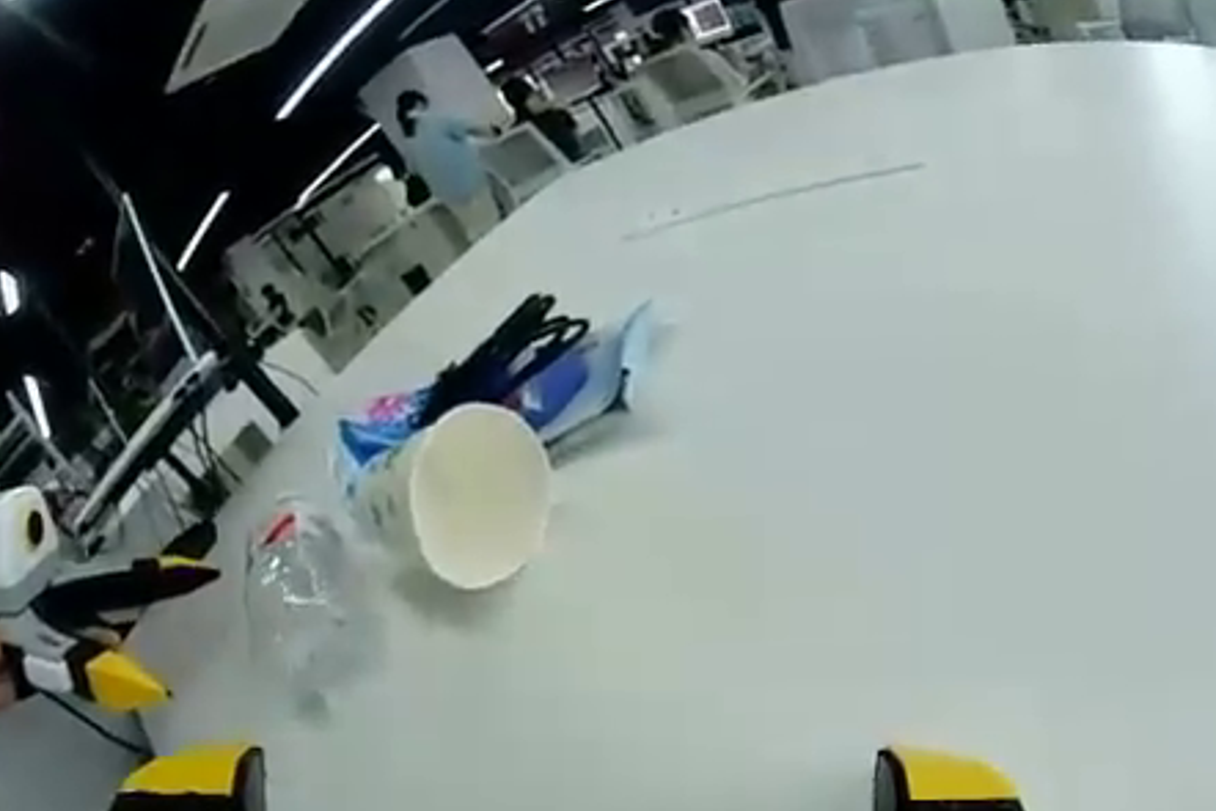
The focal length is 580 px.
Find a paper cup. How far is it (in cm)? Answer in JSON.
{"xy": [455, 498], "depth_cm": 22.5}
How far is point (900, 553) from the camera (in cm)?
14.7
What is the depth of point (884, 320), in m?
0.224
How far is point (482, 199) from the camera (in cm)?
344.8
